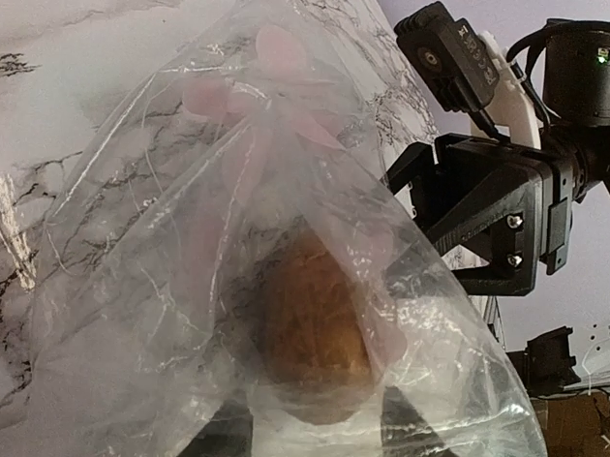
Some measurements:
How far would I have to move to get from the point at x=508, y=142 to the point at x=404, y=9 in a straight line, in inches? 19.6 inches.
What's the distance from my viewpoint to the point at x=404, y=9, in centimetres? 49.6 centimetres.
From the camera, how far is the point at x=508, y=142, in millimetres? 158 millimetres.
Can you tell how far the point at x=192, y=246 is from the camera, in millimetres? 130 millimetres.
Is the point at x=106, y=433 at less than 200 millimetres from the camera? Yep.
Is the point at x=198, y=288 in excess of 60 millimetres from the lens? Yep.
